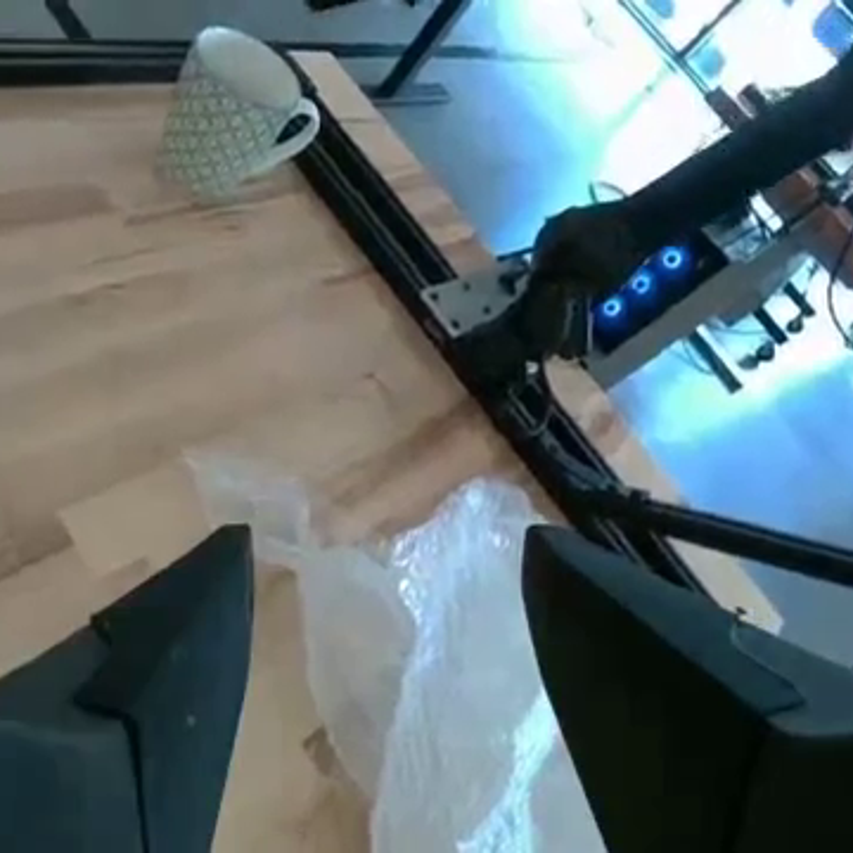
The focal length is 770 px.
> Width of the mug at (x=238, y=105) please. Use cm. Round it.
11 cm
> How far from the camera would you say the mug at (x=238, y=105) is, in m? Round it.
0.54 m
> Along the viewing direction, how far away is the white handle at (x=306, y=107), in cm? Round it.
58 cm
